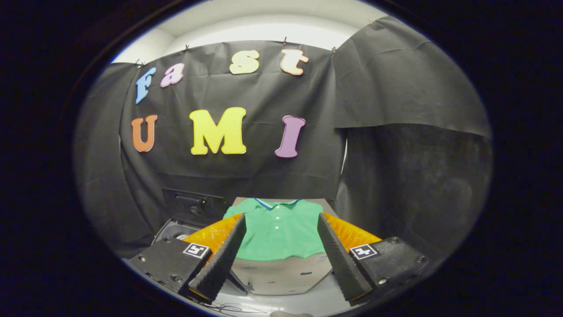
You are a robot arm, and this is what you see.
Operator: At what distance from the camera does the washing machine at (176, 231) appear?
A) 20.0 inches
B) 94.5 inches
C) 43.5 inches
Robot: A)
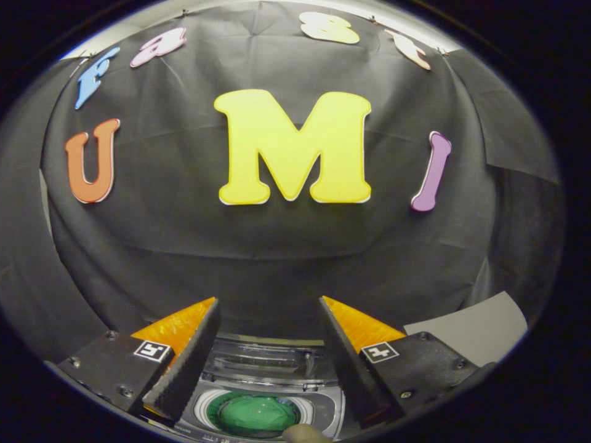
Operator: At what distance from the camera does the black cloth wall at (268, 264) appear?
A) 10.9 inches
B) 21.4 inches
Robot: B)
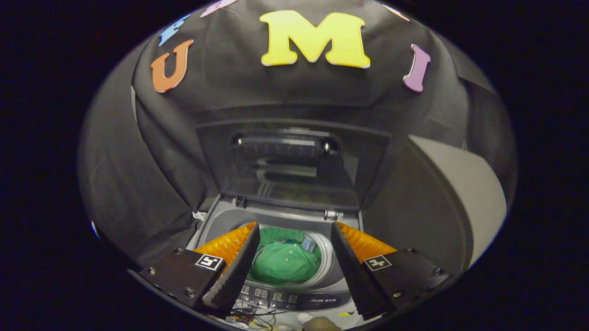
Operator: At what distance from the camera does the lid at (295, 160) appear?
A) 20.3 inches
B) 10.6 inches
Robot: B)
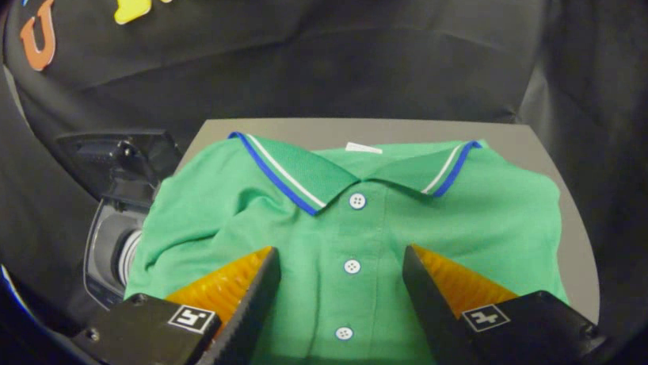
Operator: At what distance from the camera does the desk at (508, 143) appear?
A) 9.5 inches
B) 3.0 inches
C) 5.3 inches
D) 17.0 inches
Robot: A)
